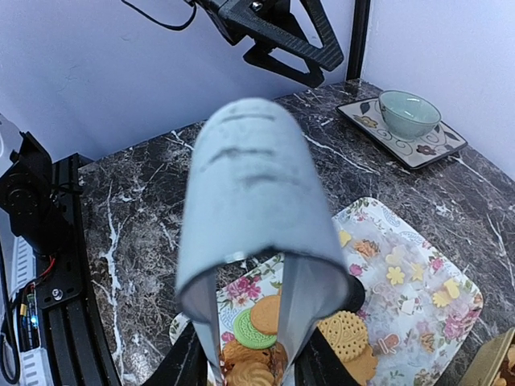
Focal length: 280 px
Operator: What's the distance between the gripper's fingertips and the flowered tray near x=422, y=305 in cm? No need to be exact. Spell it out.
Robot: twenty-five centimetres
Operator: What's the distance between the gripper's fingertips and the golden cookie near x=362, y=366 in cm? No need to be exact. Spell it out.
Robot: seventeen centimetres
